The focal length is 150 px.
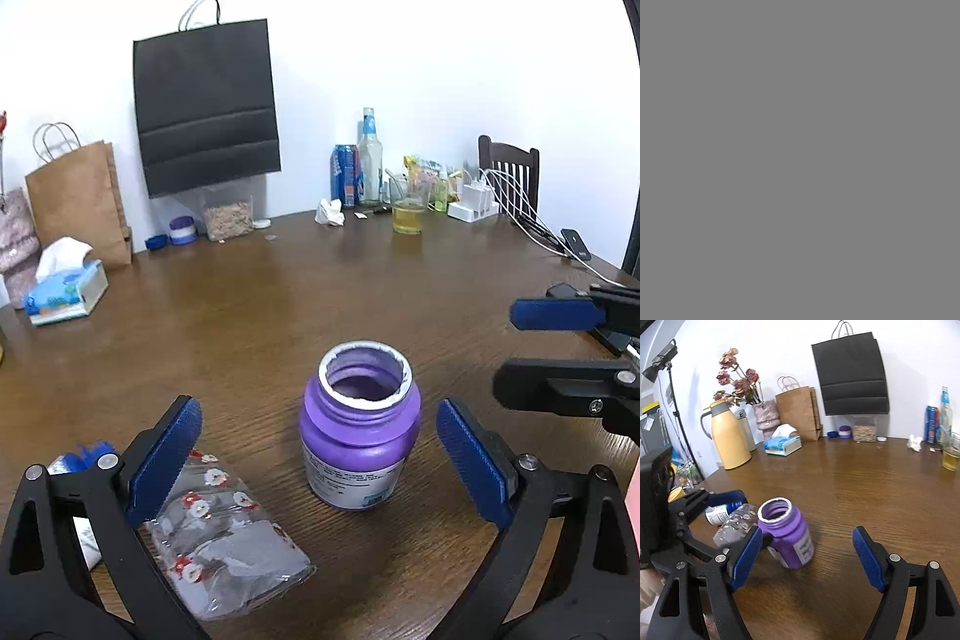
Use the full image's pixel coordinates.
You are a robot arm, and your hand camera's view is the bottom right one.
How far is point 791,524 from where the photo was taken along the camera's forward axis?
16.6cm

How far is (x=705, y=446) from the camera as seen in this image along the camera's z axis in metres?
1.365

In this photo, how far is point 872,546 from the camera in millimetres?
82

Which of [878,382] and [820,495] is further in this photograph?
[878,382]

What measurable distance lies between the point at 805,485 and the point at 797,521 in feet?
0.727

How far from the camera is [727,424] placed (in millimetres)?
544

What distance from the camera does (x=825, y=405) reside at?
1.766ft

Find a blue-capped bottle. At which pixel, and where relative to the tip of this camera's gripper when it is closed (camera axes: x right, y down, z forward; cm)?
(723, 511), offset (-16.4, 2.0, 15.2)

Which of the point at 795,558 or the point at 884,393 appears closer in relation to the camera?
the point at 795,558

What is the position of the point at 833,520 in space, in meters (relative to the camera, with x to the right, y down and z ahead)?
(0.060, 0.074, 0.264)

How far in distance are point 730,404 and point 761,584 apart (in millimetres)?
777

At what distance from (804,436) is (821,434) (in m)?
0.086

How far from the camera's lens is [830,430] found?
2.354 feet

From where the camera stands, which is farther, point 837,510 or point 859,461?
point 859,461

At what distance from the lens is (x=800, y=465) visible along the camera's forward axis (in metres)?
0.487

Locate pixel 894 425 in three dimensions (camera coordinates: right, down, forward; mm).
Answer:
(412, -244, 541)

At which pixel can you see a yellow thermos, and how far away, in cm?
[728,438], 56.5 cm

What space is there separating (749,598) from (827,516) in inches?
7.89

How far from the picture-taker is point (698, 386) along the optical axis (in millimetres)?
943
